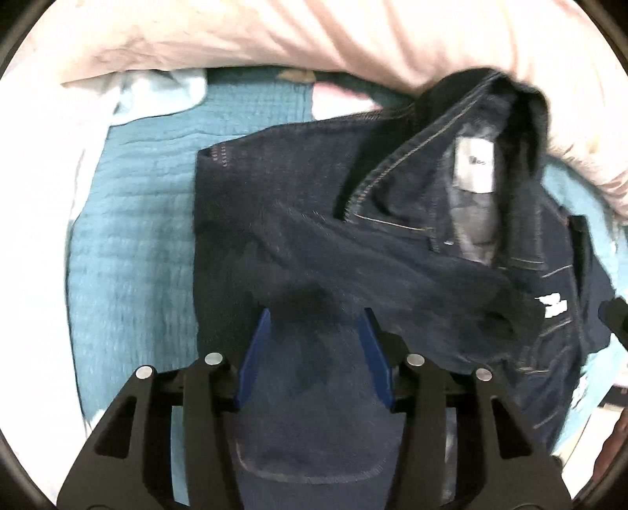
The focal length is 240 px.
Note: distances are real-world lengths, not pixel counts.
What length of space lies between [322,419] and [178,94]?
30.9 cm

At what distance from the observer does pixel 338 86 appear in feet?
0.614

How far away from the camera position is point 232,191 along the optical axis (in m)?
0.164

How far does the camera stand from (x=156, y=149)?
0.544ft

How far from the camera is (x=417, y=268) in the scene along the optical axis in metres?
0.165

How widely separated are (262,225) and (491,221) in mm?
186

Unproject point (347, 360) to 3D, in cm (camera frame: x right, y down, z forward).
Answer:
(2.2, 7.2, 15.3)

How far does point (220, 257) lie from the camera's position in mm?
160

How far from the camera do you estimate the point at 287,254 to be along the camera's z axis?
0.160 metres

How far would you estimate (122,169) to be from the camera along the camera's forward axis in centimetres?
16.0

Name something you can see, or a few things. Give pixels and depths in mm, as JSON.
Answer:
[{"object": "denim jacket", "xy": [298, 220], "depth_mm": 163}]

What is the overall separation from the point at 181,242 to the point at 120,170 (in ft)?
0.349

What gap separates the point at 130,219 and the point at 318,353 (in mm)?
185

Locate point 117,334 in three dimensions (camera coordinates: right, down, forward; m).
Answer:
(-0.174, 0.069, 0.149)

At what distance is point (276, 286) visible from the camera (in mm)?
156
